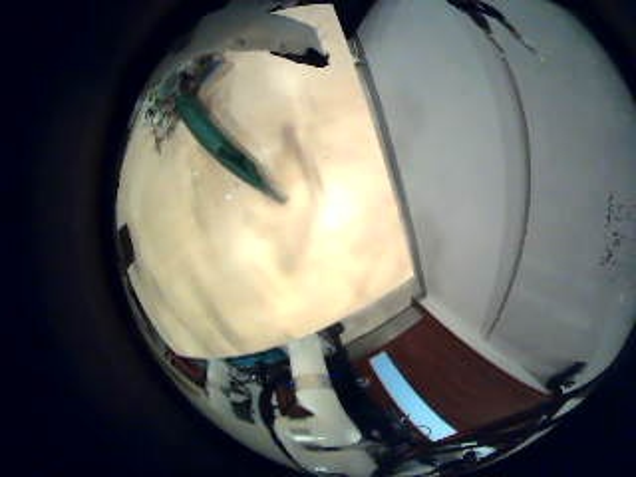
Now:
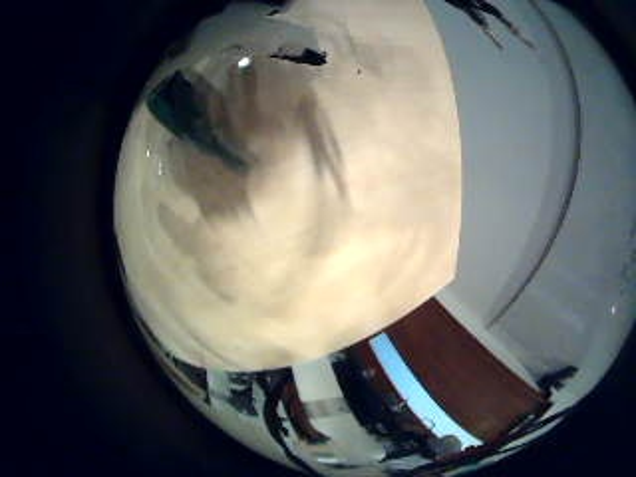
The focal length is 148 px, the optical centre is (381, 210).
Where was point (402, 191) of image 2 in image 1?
[353, 212]
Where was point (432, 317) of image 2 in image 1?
[431, 334]
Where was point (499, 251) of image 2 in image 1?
[480, 261]
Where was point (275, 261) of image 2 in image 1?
[292, 244]
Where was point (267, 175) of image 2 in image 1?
[292, 205]
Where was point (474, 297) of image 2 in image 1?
[468, 310]
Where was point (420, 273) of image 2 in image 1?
[376, 263]
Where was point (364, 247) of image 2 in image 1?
[336, 240]
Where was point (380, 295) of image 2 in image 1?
[349, 275]
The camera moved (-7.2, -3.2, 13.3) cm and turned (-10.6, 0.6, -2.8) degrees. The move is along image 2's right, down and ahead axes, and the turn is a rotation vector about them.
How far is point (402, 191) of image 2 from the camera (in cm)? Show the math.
Match in image 1: (353, 212)
Lens distortion: small
Without the rotation = (353, 212) rotated by (10.6, -0.6, 2.8) degrees = (352, 183)
Shift in x = 352 - 402 = -50 px
Pixels from centre = 352 - 381 = -29 px
Depth = (focal length · move right - pixels from centre · move ahead) / shift = (148 · (-7.2) - (-29) · 13.3) / (-50) = (-1065.6 - (-385.7)) / (-50) = -679.9 / (-50) = 13.6 cm
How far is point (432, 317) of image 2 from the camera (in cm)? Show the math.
Match in image 1: (431, 334)
Lens distortion: too large to triangulate
Depth by eye ≈ 107.6 cm
